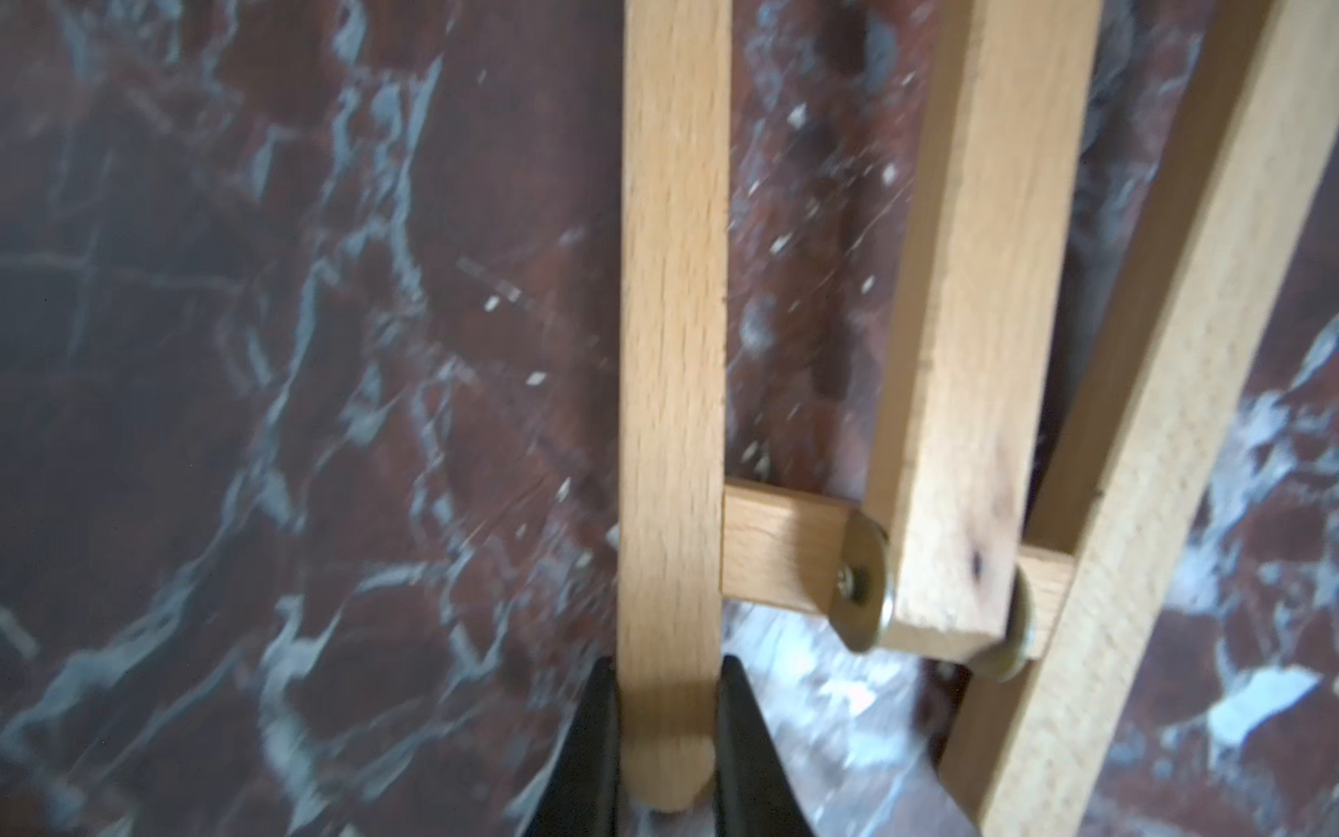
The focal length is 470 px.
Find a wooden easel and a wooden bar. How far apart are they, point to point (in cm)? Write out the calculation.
Wooden easel: pixel (927, 573), depth ≈ 7.0 cm
Wooden bar: pixel (676, 59), depth ≈ 8.4 cm
Difference in the image plane ≈ 8.9 cm
Depth difference = 8.4 − 7.0 = 1.4 cm
Straight-line distance = √(difference in the image plane² + depth difference²) = √(8.9² + 1.4²) = 9.0 cm
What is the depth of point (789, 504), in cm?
8.4
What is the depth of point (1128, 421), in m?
0.09
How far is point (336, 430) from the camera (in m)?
0.10
